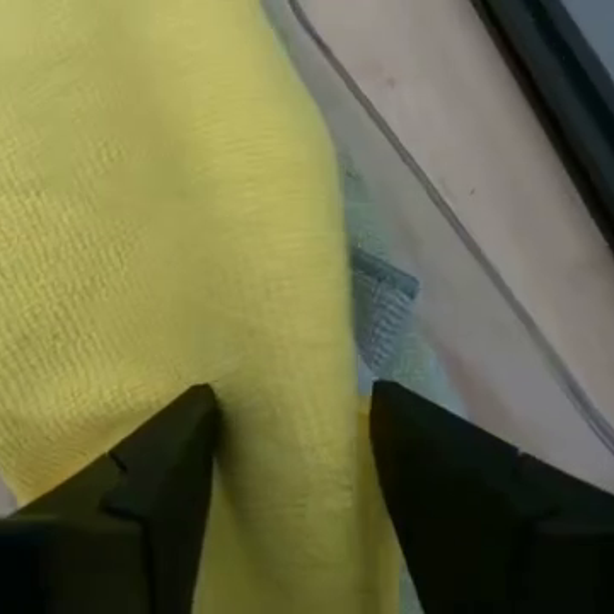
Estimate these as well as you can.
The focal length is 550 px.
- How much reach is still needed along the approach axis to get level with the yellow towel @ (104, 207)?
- ~32 millimeters
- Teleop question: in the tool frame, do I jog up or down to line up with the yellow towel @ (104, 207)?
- Up
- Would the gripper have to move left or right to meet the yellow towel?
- Left
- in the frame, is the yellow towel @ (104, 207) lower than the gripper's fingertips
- No
